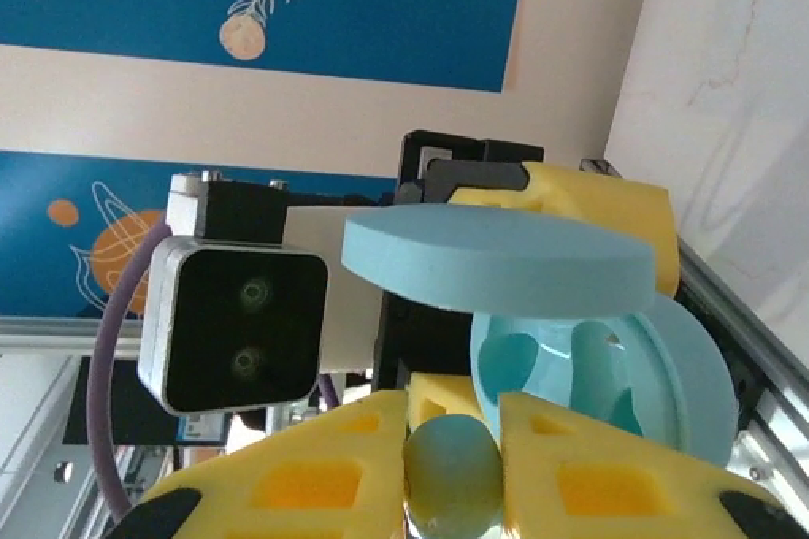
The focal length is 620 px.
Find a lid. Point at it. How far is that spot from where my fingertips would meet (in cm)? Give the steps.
Where the fingertips would meet: at (457, 421), depth: about 9.4 cm
Lid: at (489, 260), depth: about 7.8 cm
Forward = object depth - fingertip depth = 7.8 - 9.4 = -1.6 cm
Right of the fingertips: about 0.4 cm
Down from the fingertips: about -2.6 cm
Distance = sqrt(forward^2 + right^2 + down^2) = sqrt((-1.6)^2 + 0.4^2 + (-2.6)^2) = 3.1 cm
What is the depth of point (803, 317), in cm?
42.6
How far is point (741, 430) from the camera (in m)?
0.479
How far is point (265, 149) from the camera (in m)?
0.753
